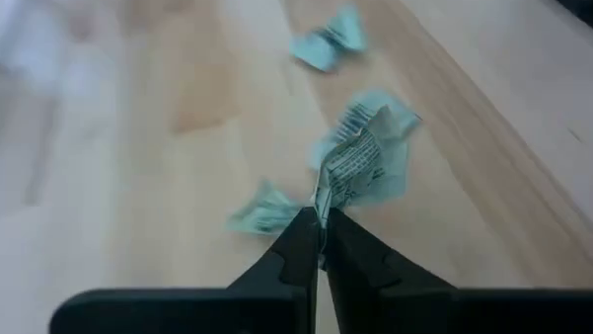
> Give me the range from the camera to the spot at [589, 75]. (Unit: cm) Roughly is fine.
about 15 cm
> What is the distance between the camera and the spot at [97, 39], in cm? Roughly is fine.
about 26 cm
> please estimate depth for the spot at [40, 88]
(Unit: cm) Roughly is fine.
about 25 cm
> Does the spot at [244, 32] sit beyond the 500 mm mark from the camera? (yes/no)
no
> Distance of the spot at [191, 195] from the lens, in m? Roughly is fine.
about 0.16 m
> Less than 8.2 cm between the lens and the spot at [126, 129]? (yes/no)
no
